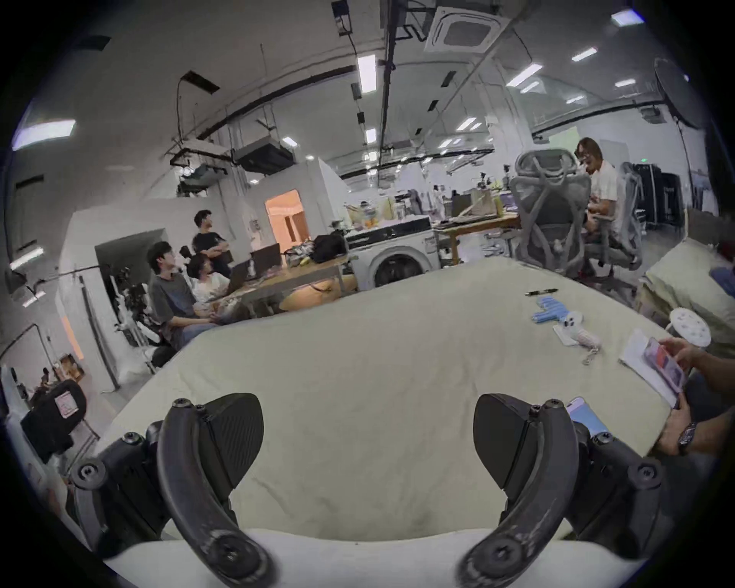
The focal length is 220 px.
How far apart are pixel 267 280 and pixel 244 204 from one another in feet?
17.85

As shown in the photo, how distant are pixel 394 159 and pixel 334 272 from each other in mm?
7394

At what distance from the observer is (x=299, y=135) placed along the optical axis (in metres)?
5.74

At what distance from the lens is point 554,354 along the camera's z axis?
36.0 cm

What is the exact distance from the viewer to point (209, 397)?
20.63 inches

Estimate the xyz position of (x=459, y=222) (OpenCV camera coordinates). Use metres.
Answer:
(0.618, -0.481, 1.335)

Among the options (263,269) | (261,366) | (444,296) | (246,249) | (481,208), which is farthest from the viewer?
(246,249)

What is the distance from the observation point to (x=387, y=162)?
6960 millimetres

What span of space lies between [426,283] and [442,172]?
7.92m

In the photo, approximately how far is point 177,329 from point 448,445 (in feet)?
6.04

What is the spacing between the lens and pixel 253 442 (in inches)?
3.47

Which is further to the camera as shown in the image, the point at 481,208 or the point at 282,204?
the point at 282,204

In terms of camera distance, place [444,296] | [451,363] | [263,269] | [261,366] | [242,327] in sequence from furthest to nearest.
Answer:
[263,269]
[242,327]
[444,296]
[261,366]
[451,363]

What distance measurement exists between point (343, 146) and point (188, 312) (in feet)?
23.37

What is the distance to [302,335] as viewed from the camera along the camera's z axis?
2.714 feet

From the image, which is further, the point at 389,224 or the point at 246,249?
the point at 246,249

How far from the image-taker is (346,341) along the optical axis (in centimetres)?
70.2

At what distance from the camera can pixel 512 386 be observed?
0.34 metres

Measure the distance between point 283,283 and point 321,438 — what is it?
1101mm

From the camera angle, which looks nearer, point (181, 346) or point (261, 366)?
point (261, 366)

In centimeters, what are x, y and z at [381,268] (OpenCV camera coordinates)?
(9.2, -17.2, 145.8)

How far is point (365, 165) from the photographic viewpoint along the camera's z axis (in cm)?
687.9

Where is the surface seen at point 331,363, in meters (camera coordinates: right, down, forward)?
(-0.103, 0.198, 0.596)
